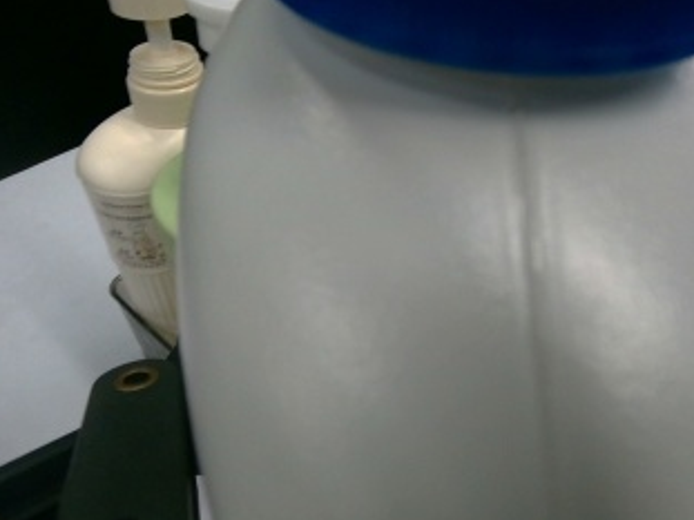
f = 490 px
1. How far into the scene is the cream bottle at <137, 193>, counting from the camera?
Around 21.7 cm.
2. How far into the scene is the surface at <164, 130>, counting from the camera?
Around 21.8 cm.
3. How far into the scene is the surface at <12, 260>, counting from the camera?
Around 40.7 cm.
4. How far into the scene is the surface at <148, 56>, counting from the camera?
Around 20.7 cm.
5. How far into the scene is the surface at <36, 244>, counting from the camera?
Around 42.1 cm.
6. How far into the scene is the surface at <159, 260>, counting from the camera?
Around 24.6 cm.
